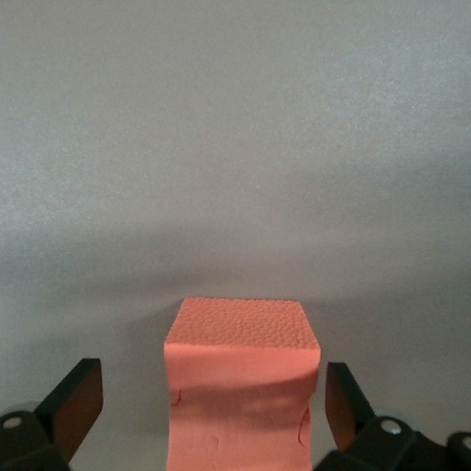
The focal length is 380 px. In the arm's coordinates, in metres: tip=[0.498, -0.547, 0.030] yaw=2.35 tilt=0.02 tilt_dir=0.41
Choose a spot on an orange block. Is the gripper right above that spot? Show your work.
Orange block: pixel (240, 393)
Where the gripper would land: (214, 383)
Error right in the image: about 0.012 m
Error up in the image: about 0.008 m, ignoring height (the point only appears below the landing spot because of the viewpoint)
Image right, in the arm's axes = (cos(yaw), sin(yaw)) = (cos(2.35), sin(2.35)) = (-0.703, 0.711)
Image up, in the arm's axes = (-sin(yaw), cos(yaw)) = (-0.711, -0.703)
Move = error right * image right + error up * image up = 0.012 * (-0.703, 0.711) + 0.008 * (-0.711, -0.703) = (-0.014, 0.003) m
New position = tip + move = (0.498, -0.547) + (-0.014, 0.003) = (0.484, -0.544) m
Distance to move = sqrt((-0.014)^2 + 0.003^2) = 0.014 m
Lined up (within 0.02 m)? 0.014 < 0.02, so yes
